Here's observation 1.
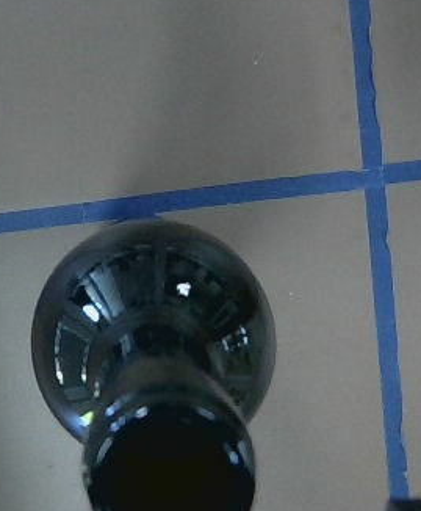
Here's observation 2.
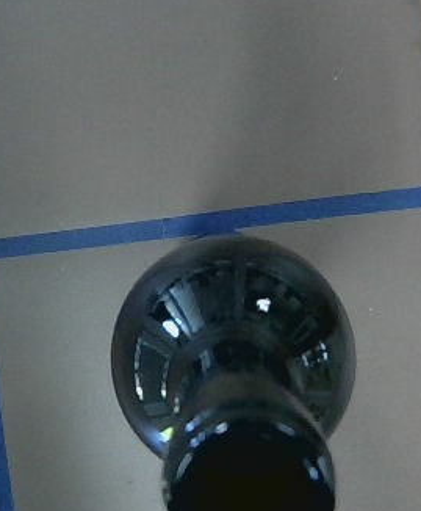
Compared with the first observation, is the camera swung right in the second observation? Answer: No.
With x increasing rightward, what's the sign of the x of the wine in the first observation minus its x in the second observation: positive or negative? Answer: Negative.
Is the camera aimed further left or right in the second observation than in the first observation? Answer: Left.
